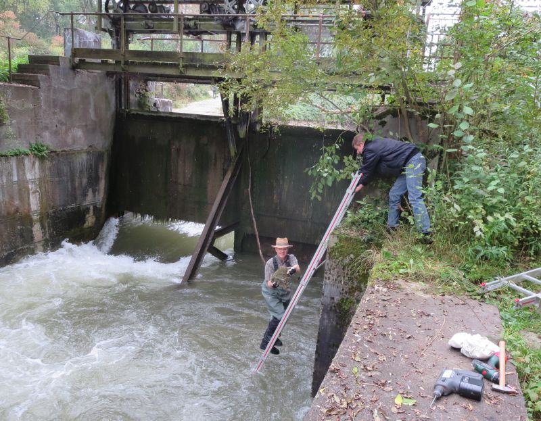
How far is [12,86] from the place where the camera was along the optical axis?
8086 mm

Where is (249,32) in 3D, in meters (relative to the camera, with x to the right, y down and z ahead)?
(-0.44, -3.65, 8.52)

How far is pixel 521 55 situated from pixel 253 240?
677 cm

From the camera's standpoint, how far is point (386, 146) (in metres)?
5.00

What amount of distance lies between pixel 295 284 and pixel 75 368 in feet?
14.8

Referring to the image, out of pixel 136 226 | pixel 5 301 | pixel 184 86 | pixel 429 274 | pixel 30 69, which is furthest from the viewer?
pixel 184 86

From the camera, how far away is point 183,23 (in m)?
9.55

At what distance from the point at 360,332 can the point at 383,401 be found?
0.73 m

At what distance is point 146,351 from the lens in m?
6.38

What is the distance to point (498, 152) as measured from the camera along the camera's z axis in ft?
16.8

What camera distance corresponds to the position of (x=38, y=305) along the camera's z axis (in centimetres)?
747

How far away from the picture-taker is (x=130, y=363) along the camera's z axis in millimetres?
6062

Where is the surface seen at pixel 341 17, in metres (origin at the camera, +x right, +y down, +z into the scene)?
(0.93, -2.52, 5.43)

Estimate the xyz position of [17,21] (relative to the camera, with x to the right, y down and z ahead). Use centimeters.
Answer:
(-1415, -1057, 2327)

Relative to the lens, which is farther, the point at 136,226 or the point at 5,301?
the point at 136,226

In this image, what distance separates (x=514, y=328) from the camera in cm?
331

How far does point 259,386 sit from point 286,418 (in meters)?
0.66

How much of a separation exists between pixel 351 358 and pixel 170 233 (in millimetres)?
9507

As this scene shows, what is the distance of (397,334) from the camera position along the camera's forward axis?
126 inches

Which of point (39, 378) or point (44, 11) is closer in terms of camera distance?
point (39, 378)

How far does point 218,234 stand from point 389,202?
499 cm

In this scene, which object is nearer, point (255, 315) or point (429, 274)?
point (429, 274)

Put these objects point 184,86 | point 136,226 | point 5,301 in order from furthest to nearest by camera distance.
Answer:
point 184,86, point 136,226, point 5,301
